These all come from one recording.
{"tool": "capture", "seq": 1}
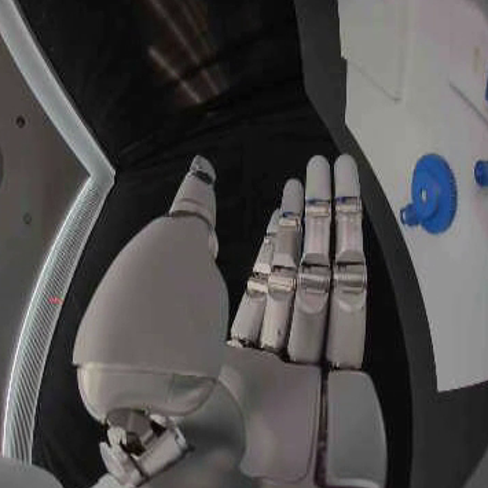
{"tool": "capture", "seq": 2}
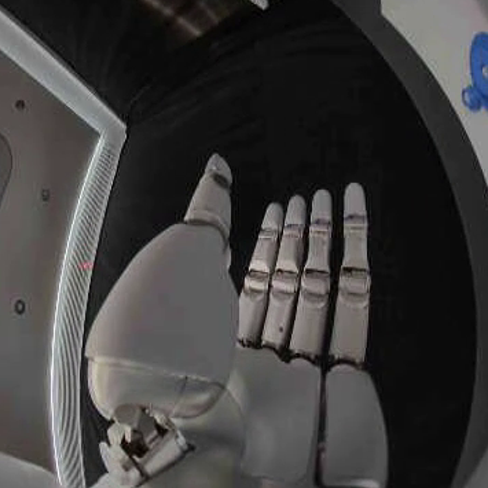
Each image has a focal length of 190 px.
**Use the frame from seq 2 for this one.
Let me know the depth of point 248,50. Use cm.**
89.9

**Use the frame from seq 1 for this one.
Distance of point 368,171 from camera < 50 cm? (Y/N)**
Y

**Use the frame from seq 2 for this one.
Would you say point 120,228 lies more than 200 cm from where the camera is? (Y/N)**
N

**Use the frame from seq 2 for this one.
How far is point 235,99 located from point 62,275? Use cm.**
151.4

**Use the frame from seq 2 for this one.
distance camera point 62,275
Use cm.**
92.0

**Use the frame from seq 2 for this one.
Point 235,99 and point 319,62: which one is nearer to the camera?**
point 319,62

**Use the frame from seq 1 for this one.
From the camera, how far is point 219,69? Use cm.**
93.4

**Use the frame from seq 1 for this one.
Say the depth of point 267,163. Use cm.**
95.8

